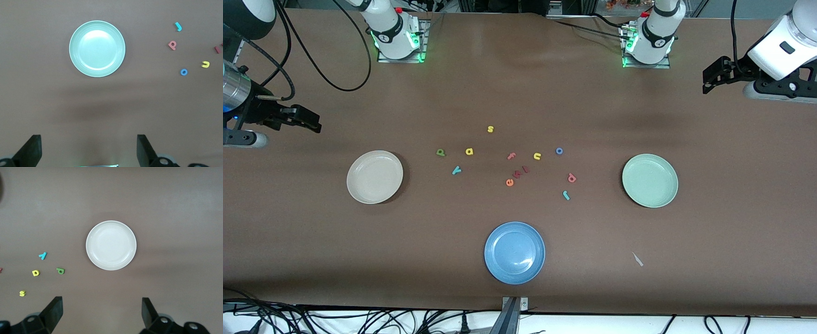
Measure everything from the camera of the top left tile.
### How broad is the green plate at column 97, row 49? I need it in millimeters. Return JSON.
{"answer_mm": 198}

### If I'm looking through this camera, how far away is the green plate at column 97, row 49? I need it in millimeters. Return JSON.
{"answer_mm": 584}

